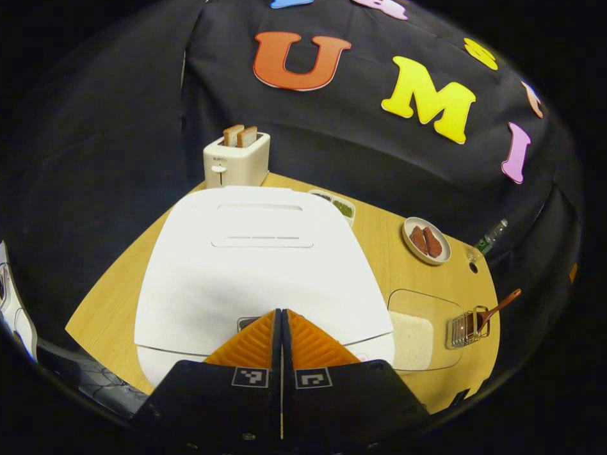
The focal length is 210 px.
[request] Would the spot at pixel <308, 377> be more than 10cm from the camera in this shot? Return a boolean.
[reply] False
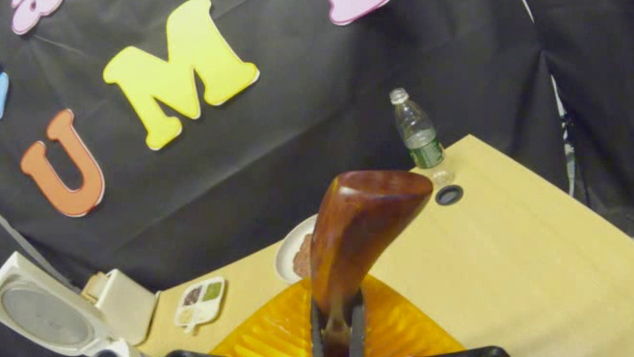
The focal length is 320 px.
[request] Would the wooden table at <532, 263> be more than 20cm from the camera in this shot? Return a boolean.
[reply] True
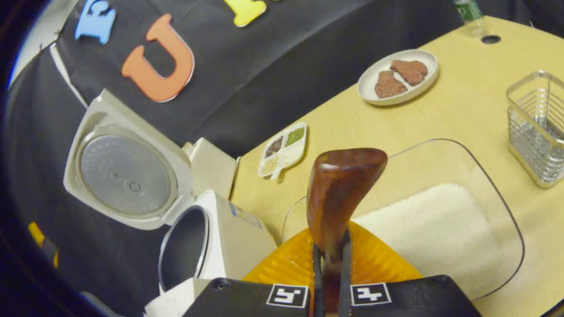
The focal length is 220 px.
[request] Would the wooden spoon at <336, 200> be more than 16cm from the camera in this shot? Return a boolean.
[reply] False
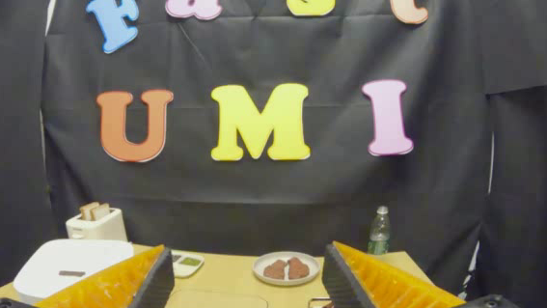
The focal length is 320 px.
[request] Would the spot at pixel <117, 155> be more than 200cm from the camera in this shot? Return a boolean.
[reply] False
